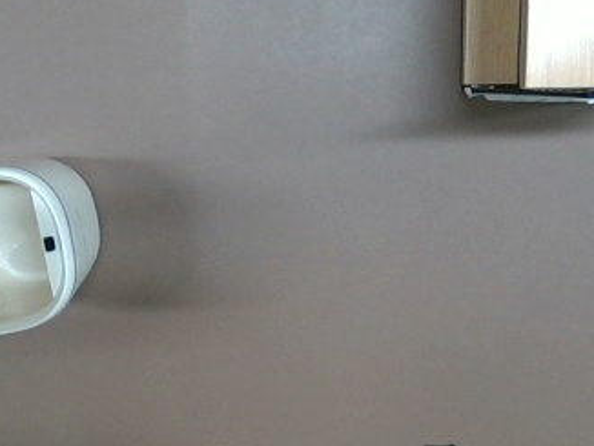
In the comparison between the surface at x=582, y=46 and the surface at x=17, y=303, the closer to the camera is the surface at x=582, y=46.
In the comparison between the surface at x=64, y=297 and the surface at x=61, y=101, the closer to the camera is the surface at x=64, y=297.
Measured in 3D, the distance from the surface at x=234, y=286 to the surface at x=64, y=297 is 188 mm.
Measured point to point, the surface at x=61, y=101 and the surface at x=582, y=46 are 448 mm apart.
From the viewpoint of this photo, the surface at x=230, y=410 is 713 mm away.
